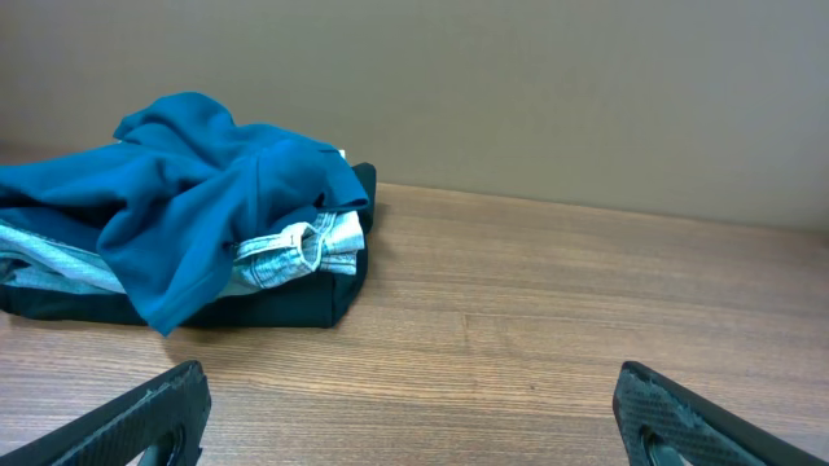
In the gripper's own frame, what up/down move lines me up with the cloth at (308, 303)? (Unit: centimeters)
You'd move 12.5 cm down.

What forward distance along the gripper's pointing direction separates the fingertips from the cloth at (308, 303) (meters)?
0.206 m from the fingertips.

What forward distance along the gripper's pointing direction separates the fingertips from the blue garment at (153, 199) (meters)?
0.196 m from the fingertips.

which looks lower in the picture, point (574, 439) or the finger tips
In the picture, point (574, 439) appears lower than the finger tips.

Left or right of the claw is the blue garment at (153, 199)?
Left, that's it.

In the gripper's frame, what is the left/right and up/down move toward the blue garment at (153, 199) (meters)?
Shift 0.179 m left and 0.032 m down.

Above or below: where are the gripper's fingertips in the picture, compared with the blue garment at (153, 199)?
The gripper's fingertips appear below the blue garment at (153, 199) in the picture.

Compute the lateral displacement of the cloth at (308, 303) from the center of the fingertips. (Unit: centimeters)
Roughly 8.5 cm left for the cloth at (308, 303).

